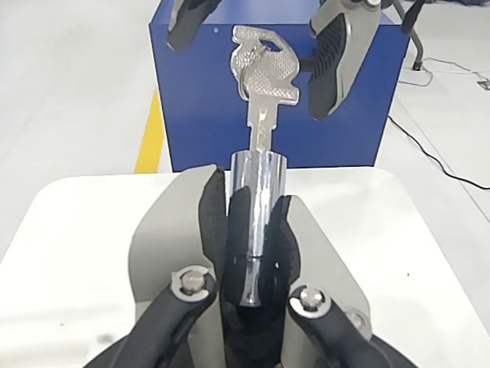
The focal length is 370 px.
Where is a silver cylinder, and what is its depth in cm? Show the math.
Location: (259, 171)
Edges: (259, 150), (259, 305)
Span in pixels = 305 - 150 = 155 px
Physical span ≈ 4.8 cm
Distance = focal length * physical span / span in pixels = 370 * 4.8 / 155 = 11.5 cm
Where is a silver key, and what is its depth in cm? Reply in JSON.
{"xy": [262, 70], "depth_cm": 14.4}
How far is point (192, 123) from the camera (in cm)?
65.9
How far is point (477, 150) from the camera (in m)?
1.836
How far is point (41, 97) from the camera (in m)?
2.063
